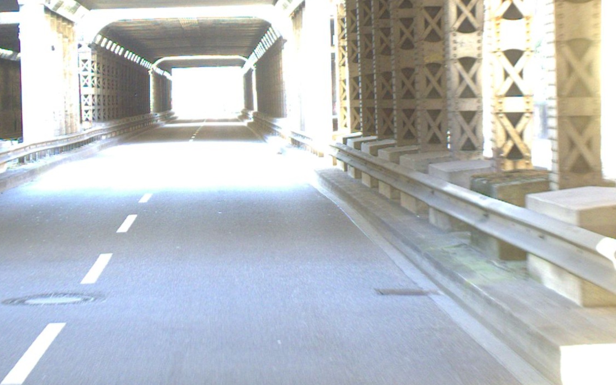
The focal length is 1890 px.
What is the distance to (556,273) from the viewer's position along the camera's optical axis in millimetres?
13570

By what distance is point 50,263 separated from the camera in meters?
18.3

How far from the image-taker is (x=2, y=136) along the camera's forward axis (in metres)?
40.4

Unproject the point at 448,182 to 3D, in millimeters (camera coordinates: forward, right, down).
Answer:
(19505, 1440, -103)

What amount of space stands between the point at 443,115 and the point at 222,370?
44.6 ft

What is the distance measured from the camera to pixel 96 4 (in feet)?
193

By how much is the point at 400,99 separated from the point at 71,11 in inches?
1025

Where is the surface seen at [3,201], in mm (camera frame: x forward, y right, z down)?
(29494, -4764, 140)

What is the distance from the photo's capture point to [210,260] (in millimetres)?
18153

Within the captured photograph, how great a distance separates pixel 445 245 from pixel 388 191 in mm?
8838

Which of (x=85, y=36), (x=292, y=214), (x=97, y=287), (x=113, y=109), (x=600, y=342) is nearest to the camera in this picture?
(x=600, y=342)

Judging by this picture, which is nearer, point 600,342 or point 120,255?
point 600,342

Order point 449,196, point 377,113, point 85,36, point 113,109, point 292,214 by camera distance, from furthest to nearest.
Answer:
point 113,109, point 85,36, point 377,113, point 292,214, point 449,196

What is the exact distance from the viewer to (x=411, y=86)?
102 ft

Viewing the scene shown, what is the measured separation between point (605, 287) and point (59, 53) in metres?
40.3

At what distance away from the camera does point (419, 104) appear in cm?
2767

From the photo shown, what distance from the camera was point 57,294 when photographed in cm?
1534

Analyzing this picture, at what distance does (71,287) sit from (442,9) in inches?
387

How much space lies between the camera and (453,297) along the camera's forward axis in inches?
593

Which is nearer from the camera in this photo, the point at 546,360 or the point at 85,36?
the point at 546,360

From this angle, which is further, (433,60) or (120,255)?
(433,60)

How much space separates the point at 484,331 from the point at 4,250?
8.34 meters

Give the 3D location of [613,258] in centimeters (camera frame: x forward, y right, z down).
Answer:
(1135, 182, 39)
